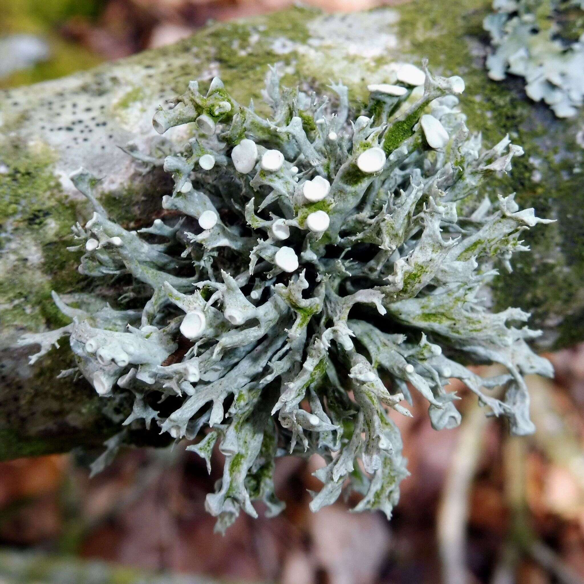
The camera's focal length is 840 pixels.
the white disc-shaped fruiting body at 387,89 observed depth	8.6 centimetres
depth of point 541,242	10.4 centimetres
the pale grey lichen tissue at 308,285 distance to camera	8.3 centimetres
